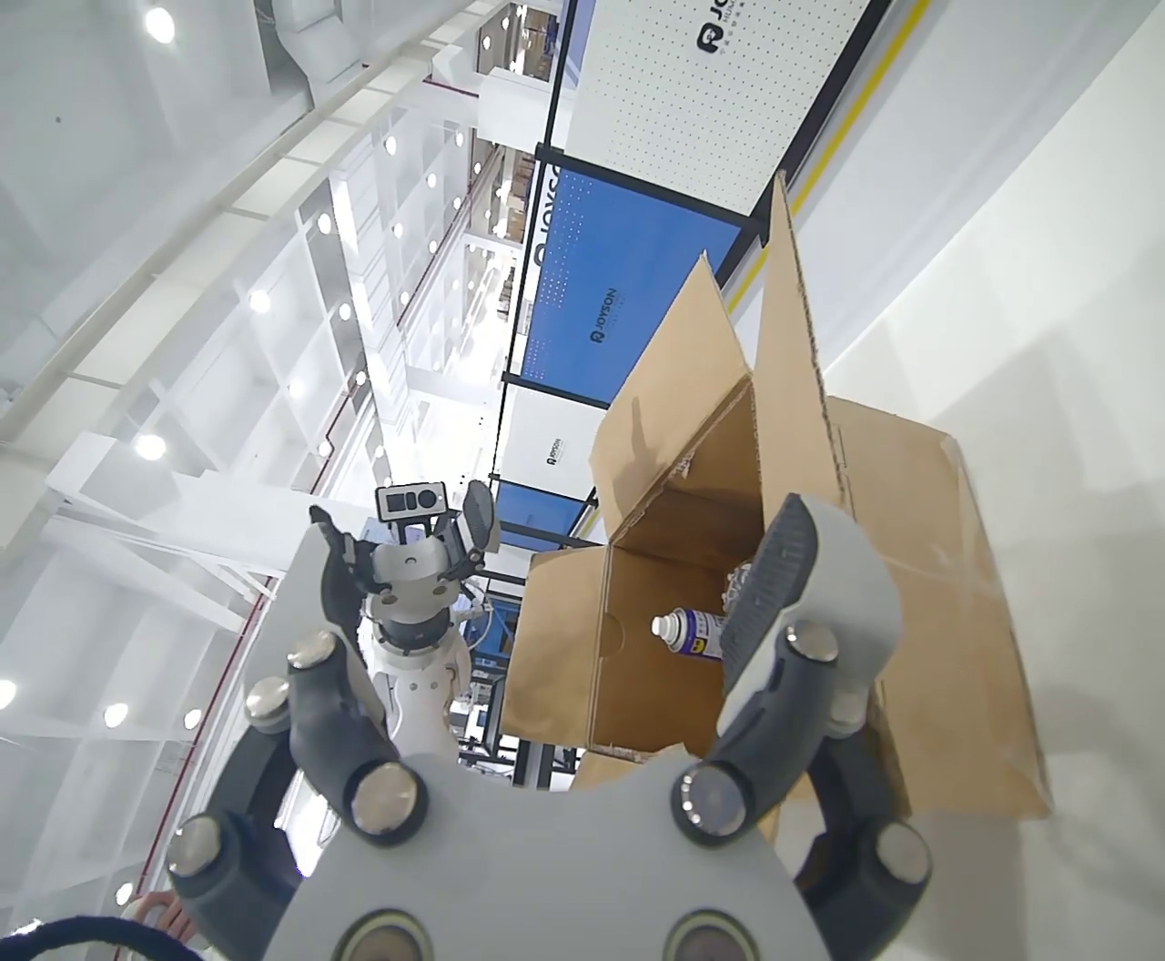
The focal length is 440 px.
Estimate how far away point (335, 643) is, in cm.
8.0
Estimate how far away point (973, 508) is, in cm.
26.8
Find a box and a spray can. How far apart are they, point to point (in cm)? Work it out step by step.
Box: at (702, 445), depth ≈ 34.8 cm
Spray can: at (689, 632), depth ≈ 40.8 cm
Offset across the image ≈ 16.8 cm
Depth offset = 40.8 - 34.8 = 6.0 cm
Distance = √(offset across the image² + depth offset²) = √(16.8² + 6.0²) = 17.8 cm
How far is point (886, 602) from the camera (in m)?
0.077
